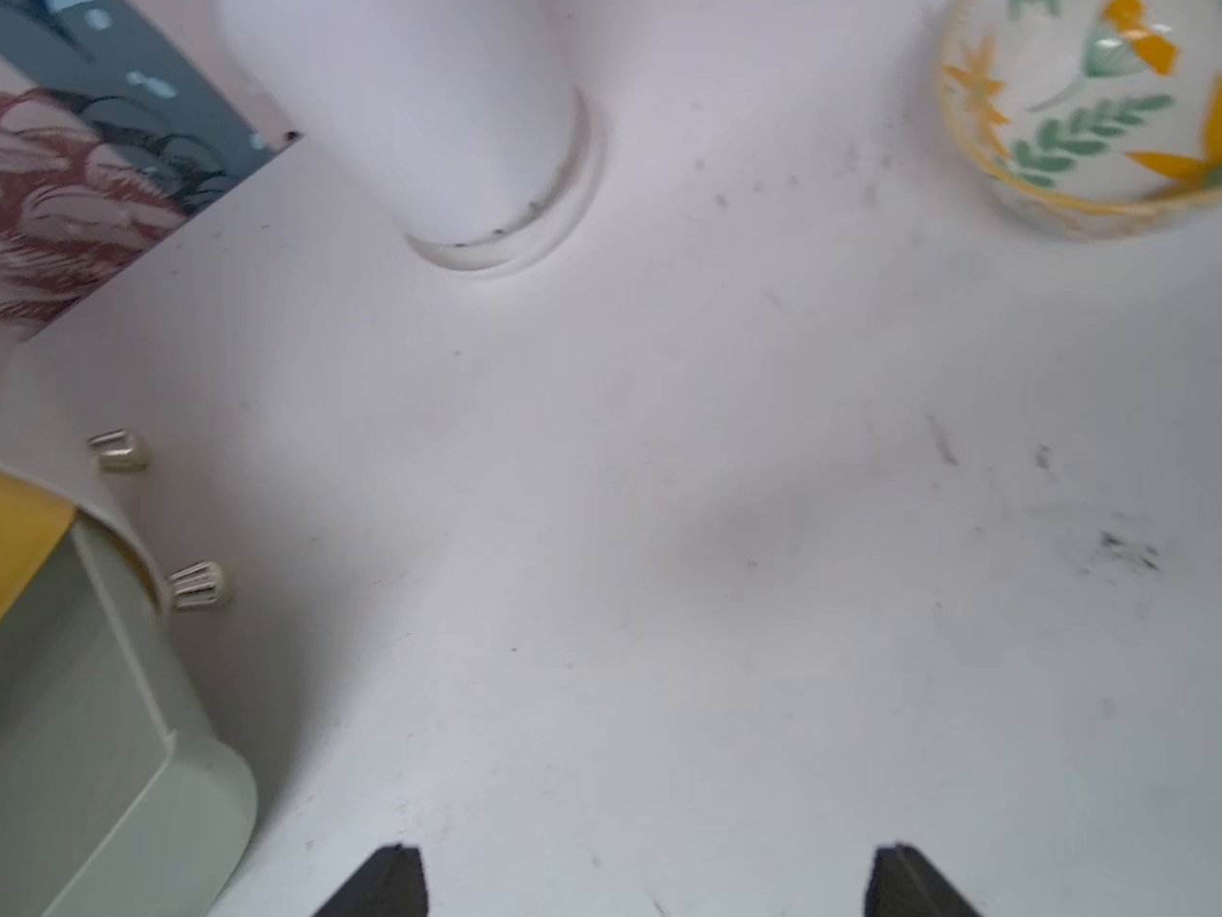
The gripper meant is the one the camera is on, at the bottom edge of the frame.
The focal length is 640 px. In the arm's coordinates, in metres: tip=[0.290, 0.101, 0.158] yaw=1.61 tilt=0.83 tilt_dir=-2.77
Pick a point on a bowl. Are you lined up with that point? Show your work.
Bowl: at (1159, 95)
Where the gripper would land if lowered vertically: (787, 793)
Gap right in the image ≈ 0.151 m
Gap up in the image ≈ 0.229 m
Image right, in the arm's axes = (cos(yaw), sin(yaw)) = (cos(1.61), sin(1.61)) = (-0.039, 0.999)
Image up, in the arm's axes = (-sin(yaw), cos(yaw)) = (-0.999, -0.039)
Move = gap right · image right + gap up · image up = 0.151 · (-0.039, 0.999) + 0.229 · (-0.999, -0.039) = (-0.235, 0.142) m
Goal = tip + move = (0.290, 0.101) + (-0.235, 0.142) = (0.055, 0.243) m
Length of the move = √((-0.235)² + 0.142²) = 0.275 m
Lined up (within 0.02 m)? 0.275 ≥ 0.02, so no
